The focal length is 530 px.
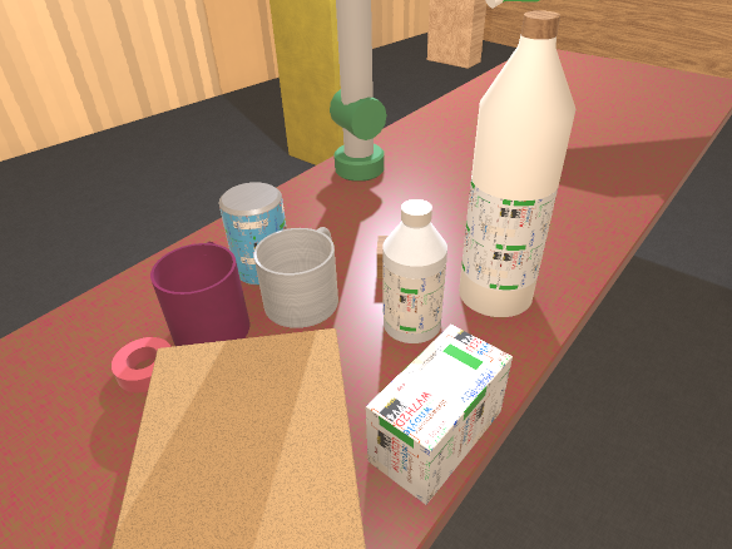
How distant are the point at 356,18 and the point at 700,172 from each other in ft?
6.722

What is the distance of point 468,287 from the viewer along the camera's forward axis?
0.617 m

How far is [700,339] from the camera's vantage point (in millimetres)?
1482

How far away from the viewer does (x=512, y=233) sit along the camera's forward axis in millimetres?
542

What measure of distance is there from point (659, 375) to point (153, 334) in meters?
1.289

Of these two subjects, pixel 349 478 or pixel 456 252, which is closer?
pixel 349 478

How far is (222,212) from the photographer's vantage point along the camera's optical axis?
61.8cm

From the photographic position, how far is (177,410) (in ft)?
1.461

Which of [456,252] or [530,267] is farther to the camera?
[456,252]

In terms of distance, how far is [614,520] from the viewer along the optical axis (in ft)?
3.571

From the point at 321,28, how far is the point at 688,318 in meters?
1.561

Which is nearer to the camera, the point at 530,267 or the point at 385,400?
the point at 385,400

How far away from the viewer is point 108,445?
0.493 meters

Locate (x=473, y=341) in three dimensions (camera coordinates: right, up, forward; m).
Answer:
(0.096, -0.060, 0.476)

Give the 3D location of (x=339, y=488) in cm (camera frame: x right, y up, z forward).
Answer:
(-2.0, -15.7, 38.7)

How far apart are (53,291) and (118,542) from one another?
1.607 m

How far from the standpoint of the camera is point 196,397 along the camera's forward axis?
45.5 cm
